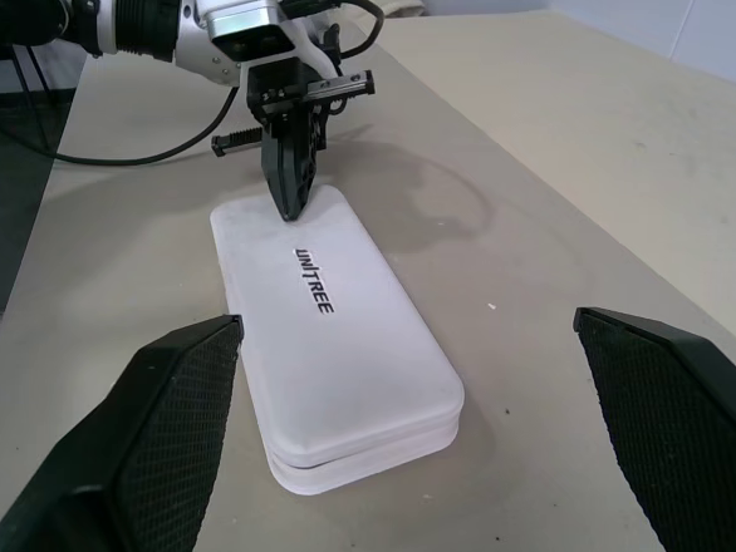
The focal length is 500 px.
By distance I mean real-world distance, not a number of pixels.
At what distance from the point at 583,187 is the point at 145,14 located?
339mm

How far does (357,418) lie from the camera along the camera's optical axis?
0.634 feet

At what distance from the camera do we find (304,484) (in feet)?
0.618

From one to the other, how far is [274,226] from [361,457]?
6.08 inches

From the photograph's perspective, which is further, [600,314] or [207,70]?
[207,70]

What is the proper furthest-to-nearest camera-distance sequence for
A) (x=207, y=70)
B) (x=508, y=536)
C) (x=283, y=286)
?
(x=207, y=70) → (x=283, y=286) → (x=508, y=536)

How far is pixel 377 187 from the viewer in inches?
14.67

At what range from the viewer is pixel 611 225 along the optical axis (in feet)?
1.151

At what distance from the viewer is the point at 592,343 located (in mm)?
95

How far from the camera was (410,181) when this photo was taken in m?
0.383

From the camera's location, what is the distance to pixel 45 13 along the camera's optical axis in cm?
29.6

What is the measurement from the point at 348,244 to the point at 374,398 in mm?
109

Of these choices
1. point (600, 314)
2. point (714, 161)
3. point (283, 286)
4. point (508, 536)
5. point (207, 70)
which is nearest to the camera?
point (600, 314)

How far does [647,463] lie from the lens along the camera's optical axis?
0.247 ft

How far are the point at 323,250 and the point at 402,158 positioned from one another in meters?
0.164

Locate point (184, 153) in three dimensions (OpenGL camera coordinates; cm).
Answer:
(-14.9, 9.9, -40.0)

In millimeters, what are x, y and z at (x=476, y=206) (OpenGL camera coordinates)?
(80, 51, -360)

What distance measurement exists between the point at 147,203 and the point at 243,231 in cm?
10.4

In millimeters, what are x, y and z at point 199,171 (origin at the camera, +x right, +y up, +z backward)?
(-130, 81, -381)

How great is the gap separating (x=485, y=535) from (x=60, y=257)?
0.285m

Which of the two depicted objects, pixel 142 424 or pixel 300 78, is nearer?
pixel 142 424

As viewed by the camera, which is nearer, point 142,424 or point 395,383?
point 142,424

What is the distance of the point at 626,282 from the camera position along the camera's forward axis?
0.302 metres
